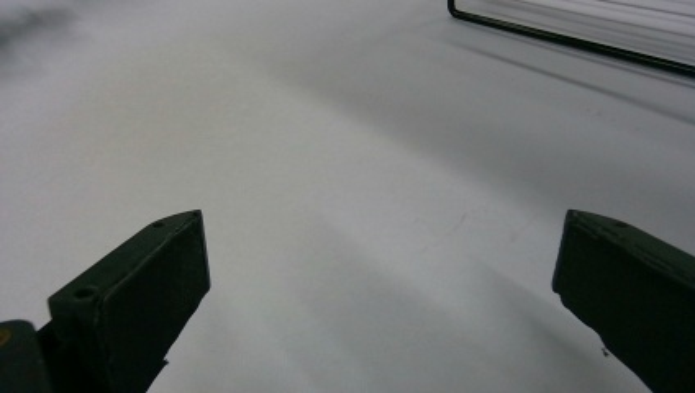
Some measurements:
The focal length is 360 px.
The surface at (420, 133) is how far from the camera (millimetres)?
166 mm
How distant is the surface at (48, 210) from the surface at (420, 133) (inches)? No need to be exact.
8 in
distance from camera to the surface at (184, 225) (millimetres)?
78 mm
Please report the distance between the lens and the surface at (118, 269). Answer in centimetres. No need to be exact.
6 cm
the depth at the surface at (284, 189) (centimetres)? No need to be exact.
16 cm
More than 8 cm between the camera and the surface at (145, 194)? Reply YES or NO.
YES
